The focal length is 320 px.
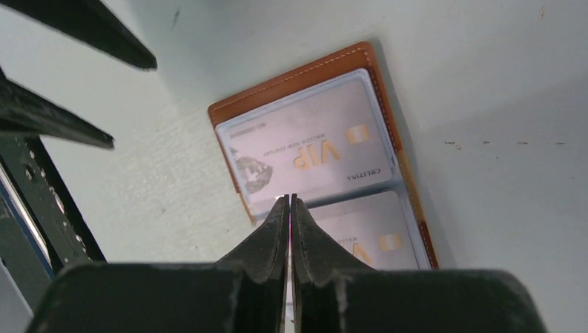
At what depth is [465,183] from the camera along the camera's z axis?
0.17 meters

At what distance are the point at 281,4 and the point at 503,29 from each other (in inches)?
4.25

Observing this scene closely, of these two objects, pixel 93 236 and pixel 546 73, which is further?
pixel 93 236

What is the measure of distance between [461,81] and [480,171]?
47 mm

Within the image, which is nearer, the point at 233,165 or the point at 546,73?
the point at 546,73

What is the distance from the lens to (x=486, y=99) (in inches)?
5.98

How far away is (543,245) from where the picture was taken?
16.1 centimetres

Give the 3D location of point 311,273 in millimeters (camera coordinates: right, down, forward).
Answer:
(4, 23, 68)

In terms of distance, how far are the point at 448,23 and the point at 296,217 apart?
0.383ft

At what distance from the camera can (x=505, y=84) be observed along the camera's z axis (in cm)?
14.8

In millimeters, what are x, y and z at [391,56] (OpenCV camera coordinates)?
(49, -55, 160)

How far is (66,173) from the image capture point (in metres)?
0.26

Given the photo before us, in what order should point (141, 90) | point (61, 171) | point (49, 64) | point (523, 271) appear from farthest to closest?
point (61, 171) → point (49, 64) → point (141, 90) → point (523, 271)

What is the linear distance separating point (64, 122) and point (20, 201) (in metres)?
0.23

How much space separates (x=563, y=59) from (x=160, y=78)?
217mm

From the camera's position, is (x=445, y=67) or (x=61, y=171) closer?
(x=445, y=67)

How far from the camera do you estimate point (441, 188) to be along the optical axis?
0.555ft

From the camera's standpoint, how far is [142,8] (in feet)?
0.65

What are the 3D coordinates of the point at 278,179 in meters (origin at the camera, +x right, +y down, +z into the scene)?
(-0.009, 0.007, 0.185)

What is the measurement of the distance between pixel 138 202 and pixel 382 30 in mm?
208

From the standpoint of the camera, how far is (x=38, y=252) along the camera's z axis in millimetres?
297

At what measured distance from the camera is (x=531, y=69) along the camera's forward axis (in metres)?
0.14

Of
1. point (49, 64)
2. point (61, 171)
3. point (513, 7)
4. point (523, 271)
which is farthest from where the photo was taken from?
point (61, 171)
